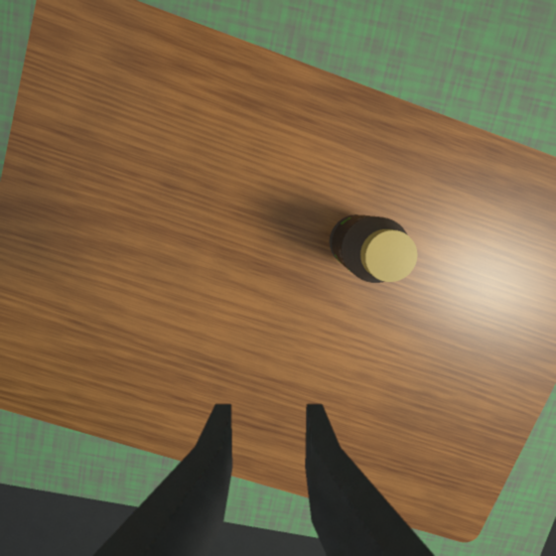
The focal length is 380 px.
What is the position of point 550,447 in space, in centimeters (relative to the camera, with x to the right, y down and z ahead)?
(25.6, 15.9, 35.7)

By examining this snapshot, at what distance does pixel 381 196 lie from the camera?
0.311 m

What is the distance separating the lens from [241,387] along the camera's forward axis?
341mm

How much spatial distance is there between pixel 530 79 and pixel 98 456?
1.605 ft

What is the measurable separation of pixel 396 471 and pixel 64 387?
0.315 m

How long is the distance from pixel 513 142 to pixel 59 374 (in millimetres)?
431

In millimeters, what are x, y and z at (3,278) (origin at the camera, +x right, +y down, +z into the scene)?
(-232, 0, 320)

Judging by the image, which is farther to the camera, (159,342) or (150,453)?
(150,453)

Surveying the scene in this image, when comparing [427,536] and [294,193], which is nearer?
[294,193]

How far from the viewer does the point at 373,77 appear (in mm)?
295

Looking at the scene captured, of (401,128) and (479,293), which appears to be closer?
(401,128)

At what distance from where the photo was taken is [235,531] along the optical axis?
3.737 ft

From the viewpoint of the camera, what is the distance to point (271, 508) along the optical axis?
1.201ft

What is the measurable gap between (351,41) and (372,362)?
0.862ft

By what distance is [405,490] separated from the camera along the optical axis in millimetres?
362

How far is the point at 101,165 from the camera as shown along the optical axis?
304 millimetres

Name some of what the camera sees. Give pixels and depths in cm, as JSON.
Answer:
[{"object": "bottle", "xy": [373, 248], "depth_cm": 21.8}]

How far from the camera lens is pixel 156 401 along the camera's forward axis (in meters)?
0.342
